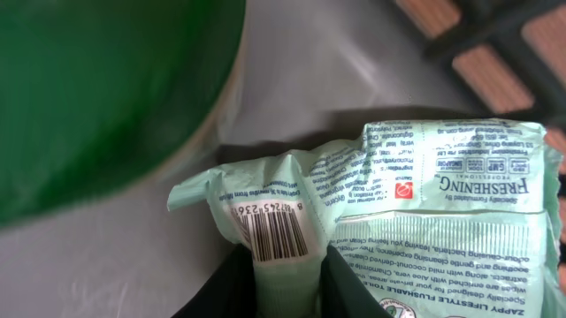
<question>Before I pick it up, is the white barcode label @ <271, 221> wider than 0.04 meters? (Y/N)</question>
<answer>N</answer>
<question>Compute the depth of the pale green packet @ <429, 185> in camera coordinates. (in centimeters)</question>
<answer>8.5</answer>
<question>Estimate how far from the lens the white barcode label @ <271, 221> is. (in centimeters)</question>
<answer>7.9</answer>
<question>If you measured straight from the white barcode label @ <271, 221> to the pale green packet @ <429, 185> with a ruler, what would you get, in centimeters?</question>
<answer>4.8</answer>
